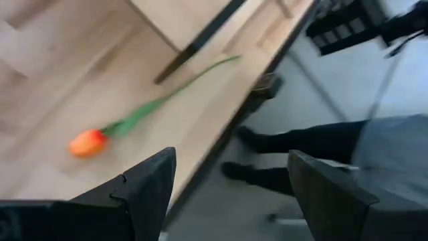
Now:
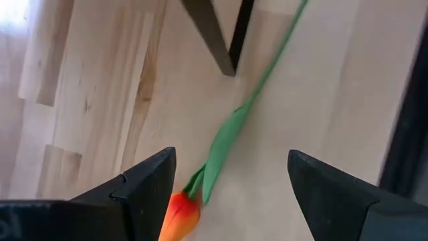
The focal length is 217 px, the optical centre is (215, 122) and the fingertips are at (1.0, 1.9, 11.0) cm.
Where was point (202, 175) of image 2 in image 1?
[118, 125]
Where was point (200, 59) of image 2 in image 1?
[144, 67]
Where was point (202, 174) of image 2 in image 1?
[119, 124]
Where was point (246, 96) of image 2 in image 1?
[160, 97]
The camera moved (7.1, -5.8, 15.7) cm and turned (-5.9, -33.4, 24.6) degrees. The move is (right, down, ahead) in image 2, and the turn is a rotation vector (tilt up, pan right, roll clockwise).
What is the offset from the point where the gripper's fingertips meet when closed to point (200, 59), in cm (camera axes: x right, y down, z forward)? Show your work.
In image 1: (144, 67)
Lens distortion: small
With the camera's turn undone = (144, 67) rotated by (5.9, 33.4, -24.6) degrees = (249, 53)
Parallax in x = 249 - 200 = 49 px
Pixels from centre = 249 - 215 = 34 px
Depth = (focal length * move right - pixels from centre * move ahead) / parallax = (217 * 7.1 - 34 * 15.7) / 49 = (1540.7 - 533.8) / 49 = 1006.9 / 49 = 20.5 cm
Right of the camera = (x - centre x) * depth / focal length = (200 - 215) * 20.5 / 217 = -1.4 cm
Down from the camera = (y - centre y) * depth / focal length = (59 - 122) * 20.5 / 217 = -6.0 cm
From the fingertips = (right, down, depth) - fingertips = (-1.4, -6.0, 20.5) - (1.0, 1.9, 11.0) = (-2.4, -7.9, 9.5) cm
Is that point where the fingertips would close? no
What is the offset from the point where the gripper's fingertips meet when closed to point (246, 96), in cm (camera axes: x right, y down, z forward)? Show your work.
In image 1: (160, 97)
Lens distortion: small
With the camera's turn undone = (160, 97) rotated by (5.9, 33.4, -24.6) degrees = (276, 72)
Parallax in x = 276 - 246 = 30 px
Pixels from centre = 276 - 215 = 61 px
Depth = (focal length * move right - pixels from centre * move ahead) / parallax = (217 * 7.1 - 61 * 15.7) / 30 = (1540.7 - 957.7) / 30 = 583 / 30 = 19.4 cm
Right of the camera = (x - centre x) * depth / focal length = (246 - 215) * 19.4 / 217 = 2.8 cm
Down from the camera = (y - centre y) * depth / focal length = (96 - 122) * 19.4 / 217 = -2.3 cm
From the fingertips = (right, down, depth) - fingertips = (2.8, -2.3, 19.4) - (1.0, 1.9, 11.0) = (1.8, -4.2, 8.4) cm
Is that point where the fingertips would close? no
